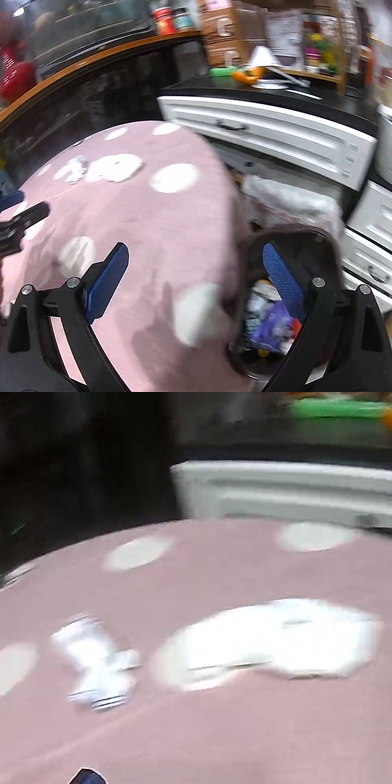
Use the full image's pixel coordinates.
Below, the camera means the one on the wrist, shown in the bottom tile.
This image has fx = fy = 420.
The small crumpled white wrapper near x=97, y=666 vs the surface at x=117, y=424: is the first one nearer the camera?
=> Yes.
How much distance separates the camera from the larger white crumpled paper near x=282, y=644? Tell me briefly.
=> About 27.0 cm.
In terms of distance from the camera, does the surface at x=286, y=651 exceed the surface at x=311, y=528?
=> No.
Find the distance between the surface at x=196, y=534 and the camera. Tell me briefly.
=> 46.6 cm, roughly.
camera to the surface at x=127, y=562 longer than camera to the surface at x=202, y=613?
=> Yes.
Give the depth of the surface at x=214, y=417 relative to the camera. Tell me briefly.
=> Looks like 117.4 cm.
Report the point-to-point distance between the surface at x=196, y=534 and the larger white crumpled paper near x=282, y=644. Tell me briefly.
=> Roughly 22.6 cm.
